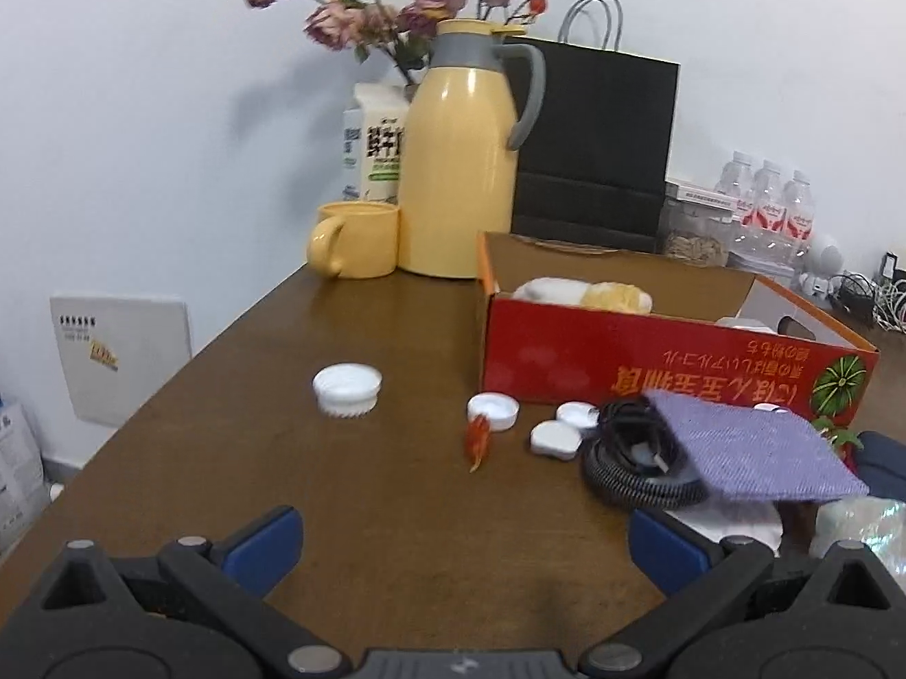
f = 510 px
With a dark bar growing down from the image's top, would the yellow mug at <353, 242> stay uncovered longer than the yellow thermos jug at <463, 134>?
Answer: yes
If the items were numbered upward starting from the bottom of the picture, which of the yellow mug at <353, 242> or the white cap at <345, 391> gets the larger number?
Answer: the yellow mug
